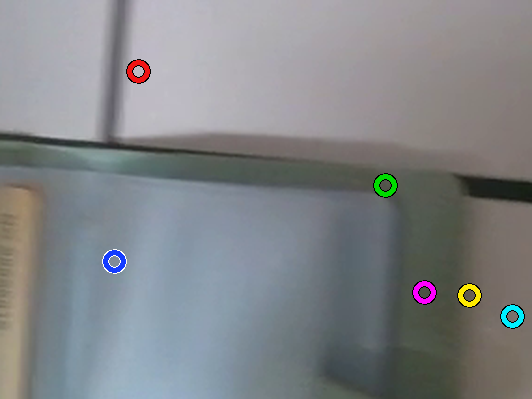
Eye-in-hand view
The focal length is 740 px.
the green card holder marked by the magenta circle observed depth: 13 cm
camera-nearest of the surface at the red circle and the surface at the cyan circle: the surface at the cyan circle
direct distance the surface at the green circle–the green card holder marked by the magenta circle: 2 cm
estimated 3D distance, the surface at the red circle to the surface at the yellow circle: 8 cm
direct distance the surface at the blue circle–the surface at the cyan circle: 8 cm
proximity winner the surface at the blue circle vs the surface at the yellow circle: the surface at the yellow circle
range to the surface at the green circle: 13 cm
